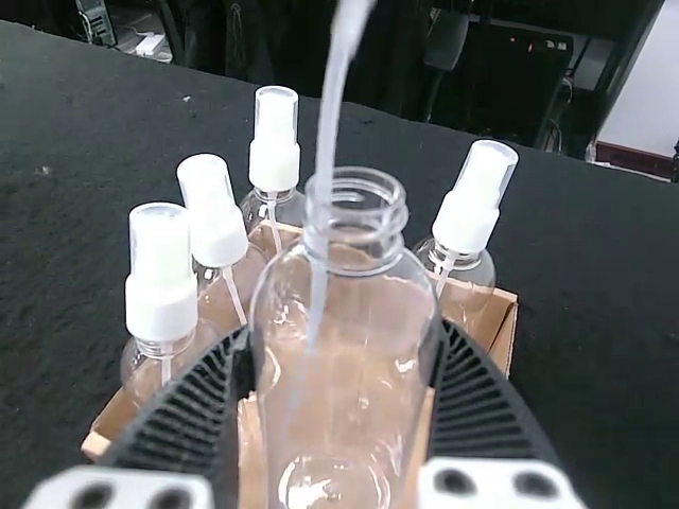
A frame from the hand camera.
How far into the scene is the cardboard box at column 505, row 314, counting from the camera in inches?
~9.5 in
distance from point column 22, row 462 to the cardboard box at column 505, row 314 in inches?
~9.6 in
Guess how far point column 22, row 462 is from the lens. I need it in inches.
~8.9 in
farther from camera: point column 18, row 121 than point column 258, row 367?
Yes
